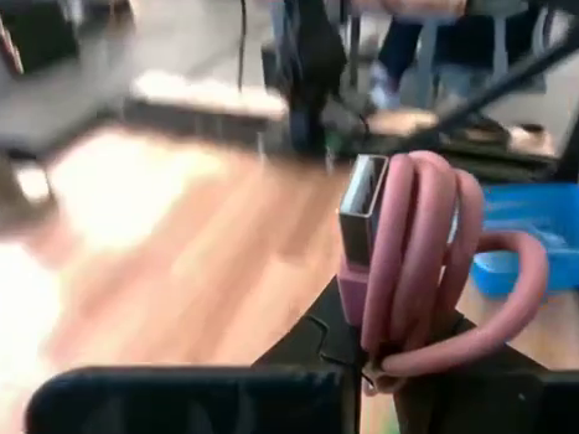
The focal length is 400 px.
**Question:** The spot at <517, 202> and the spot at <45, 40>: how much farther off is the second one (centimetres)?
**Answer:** Approximately 293.5 cm.

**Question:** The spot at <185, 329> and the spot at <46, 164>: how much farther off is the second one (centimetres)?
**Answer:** Approximately 24.8 cm.

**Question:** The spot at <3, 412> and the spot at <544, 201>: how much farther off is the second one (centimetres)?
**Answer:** Approximately 6.1 cm.

